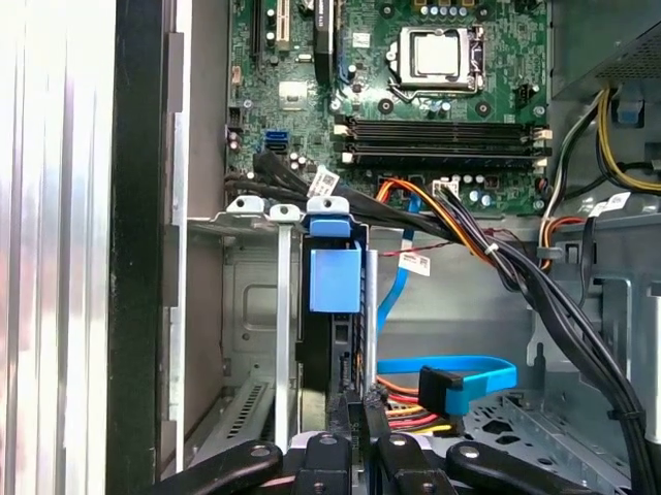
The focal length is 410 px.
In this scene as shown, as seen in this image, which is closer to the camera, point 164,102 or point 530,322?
point 164,102

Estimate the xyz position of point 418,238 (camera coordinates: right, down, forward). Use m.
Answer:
(0.059, -0.010, 0.272)

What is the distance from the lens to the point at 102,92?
154mm

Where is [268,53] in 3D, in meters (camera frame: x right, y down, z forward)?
(-0.046, -0.152, 0.309)

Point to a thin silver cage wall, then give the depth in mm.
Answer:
(282, 320), 171 mm

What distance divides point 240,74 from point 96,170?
18.7 centimetres

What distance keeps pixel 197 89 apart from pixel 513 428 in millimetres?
298

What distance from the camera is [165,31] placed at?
0.507 feet

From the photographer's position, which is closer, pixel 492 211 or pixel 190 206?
pixel 190 206

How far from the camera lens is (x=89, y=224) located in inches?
6.03

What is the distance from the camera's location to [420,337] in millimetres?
327

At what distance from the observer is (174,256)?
158 millimetres

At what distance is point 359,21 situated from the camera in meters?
0.311

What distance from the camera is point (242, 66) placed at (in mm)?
309

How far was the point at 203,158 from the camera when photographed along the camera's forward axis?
0.253 meters

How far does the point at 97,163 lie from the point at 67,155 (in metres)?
0.012

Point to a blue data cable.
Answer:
(454, 371)

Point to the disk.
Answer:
(333, 340)

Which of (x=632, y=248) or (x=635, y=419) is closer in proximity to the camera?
(x=635, y=419)

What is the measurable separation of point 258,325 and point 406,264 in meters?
0.128
